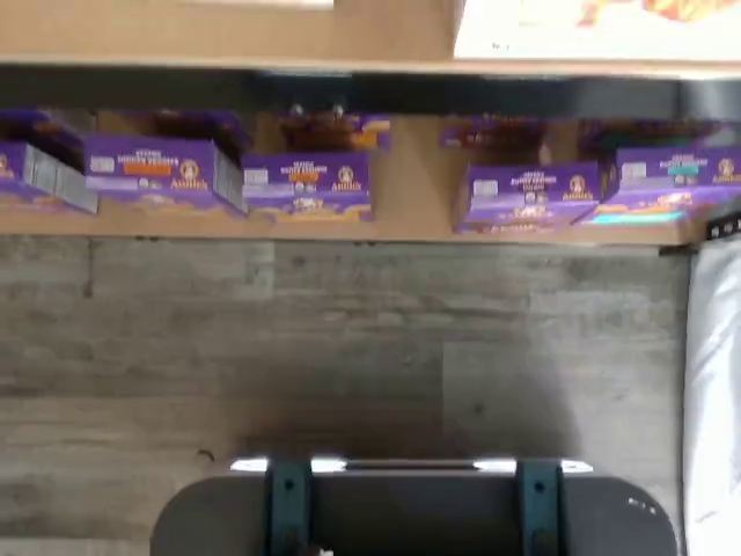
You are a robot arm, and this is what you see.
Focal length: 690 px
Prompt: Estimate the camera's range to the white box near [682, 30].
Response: approximately 0.265 m

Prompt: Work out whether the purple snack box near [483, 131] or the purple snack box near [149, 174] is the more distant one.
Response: the purple snack box near [483, 131]

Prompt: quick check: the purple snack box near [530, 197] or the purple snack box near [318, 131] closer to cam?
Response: the purple snack box near [530, 197]

